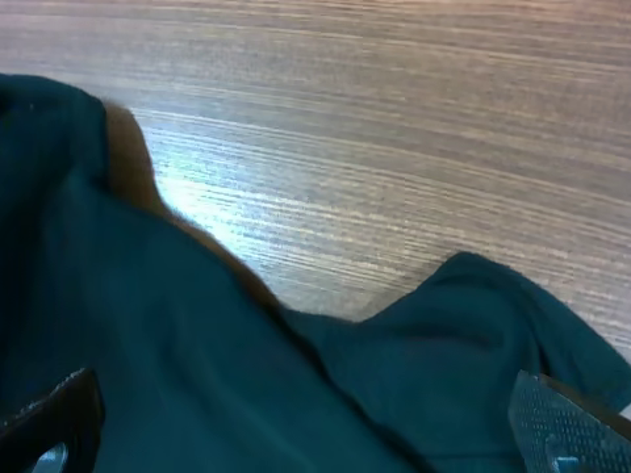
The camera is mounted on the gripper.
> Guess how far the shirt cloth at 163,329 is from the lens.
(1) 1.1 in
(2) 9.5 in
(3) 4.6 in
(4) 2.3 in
2
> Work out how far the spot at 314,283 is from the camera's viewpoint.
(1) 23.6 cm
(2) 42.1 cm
1
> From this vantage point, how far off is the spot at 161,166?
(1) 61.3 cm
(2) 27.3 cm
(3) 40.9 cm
2
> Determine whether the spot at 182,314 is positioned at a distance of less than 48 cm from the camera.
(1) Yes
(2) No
1
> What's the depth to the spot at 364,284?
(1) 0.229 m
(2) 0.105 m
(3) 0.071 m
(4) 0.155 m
1
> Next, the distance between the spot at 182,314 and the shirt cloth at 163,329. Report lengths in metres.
0.014 m
